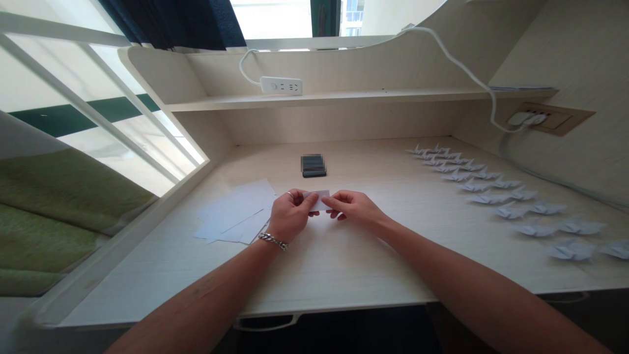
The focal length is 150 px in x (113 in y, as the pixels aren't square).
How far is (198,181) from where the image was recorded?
1.450 ft

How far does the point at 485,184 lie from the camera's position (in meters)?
0.394

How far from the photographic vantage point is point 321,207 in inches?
11.44

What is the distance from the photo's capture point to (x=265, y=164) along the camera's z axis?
530mm

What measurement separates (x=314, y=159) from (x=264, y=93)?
292 millimetres

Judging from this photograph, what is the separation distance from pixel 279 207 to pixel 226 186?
0.264 m

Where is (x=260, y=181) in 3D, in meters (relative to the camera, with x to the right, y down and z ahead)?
(-0.175, 0.015, 0.449)

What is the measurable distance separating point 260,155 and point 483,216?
26.66 inches

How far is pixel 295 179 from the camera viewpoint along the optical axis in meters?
0.456

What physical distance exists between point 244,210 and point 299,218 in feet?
0.587

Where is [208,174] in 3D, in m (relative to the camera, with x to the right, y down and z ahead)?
(-0.354, -0.014, 0.489)

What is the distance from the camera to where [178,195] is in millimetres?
377

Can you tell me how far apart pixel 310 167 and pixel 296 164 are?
0.059 m

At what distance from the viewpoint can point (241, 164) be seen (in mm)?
538

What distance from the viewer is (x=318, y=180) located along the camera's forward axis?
0.450 metres

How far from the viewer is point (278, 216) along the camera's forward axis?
0.247 m

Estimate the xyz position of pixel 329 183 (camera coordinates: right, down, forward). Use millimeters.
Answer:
(23, 20, 440)
